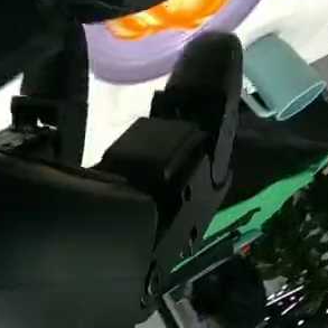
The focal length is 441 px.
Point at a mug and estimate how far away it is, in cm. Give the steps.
Location: (283, 78)
Edges: (248, 105), (298, 55)
Span in the image = sqrt((298 - 248)**2 + (105 - 55)**2) = 71 px
Actual span ~ 9.0 cm
Distance = focal length * actual span / span in the image = 441 * 9.0 / 71 = 55.9 cm
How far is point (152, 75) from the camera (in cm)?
43.4
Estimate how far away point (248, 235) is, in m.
1.577
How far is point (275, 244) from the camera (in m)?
4.191
